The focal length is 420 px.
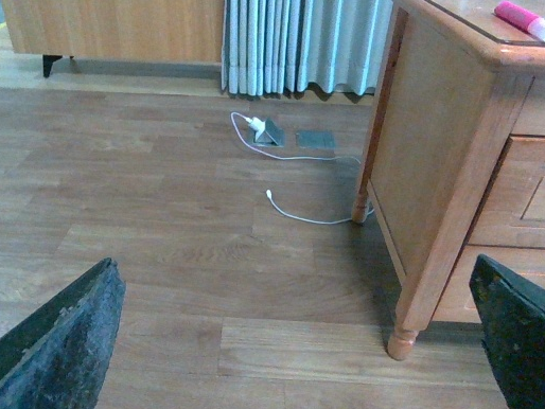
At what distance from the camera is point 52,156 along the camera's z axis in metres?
1.134

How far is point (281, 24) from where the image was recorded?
140.5 cm

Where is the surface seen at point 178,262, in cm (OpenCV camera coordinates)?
(-19.4, 11.9, 86.8)

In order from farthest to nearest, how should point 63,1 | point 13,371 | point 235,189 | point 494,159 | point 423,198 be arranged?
point 63,1
point 235,189
point 423,198
point 494,159
point 13,371

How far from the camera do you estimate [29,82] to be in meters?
1.537

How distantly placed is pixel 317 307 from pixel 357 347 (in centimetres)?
10.3

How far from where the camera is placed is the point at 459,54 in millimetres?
484

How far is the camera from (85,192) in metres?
1.024

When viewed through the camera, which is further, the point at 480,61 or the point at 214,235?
the point at 214,235

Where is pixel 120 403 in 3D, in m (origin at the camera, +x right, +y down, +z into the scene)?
(-0.223, 0.292, 0.614)

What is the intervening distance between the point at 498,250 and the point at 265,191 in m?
0.625

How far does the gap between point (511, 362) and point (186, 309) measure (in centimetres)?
73.0

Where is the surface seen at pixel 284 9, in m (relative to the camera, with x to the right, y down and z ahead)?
(0.040, -0.643, 1.372)

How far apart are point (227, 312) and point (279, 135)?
71.0 cm

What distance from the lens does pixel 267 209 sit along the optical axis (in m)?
1.029

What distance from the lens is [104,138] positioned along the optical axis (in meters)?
1.237

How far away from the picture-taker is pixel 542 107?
43.4 cm

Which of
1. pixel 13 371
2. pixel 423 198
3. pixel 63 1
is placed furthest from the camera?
pixel 63 1

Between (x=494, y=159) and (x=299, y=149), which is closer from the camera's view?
(x=494, y=159)

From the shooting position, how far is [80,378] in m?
0.081

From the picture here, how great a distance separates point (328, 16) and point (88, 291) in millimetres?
1513

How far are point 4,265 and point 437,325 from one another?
0.841 m

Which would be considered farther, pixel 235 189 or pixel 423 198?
pixel 235 189
